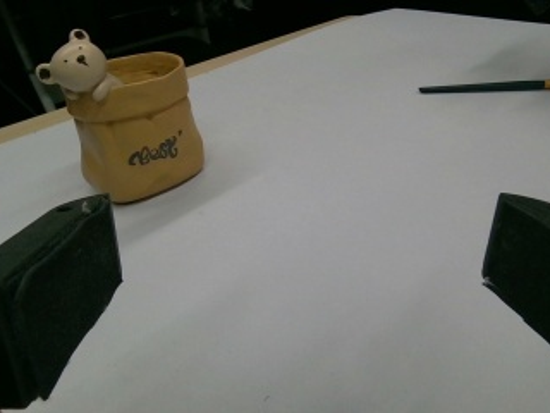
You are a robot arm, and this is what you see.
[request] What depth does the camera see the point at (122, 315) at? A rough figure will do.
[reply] Roughly 18 cm
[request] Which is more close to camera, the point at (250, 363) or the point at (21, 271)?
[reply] The point at (21, 271)
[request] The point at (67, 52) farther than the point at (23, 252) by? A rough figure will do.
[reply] Roughly 13 cm
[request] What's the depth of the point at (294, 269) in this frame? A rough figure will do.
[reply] Roughly 20 cm
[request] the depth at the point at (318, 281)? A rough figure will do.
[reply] Roughly 19 cm
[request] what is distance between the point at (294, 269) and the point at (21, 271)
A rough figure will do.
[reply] Roughly 15 cm
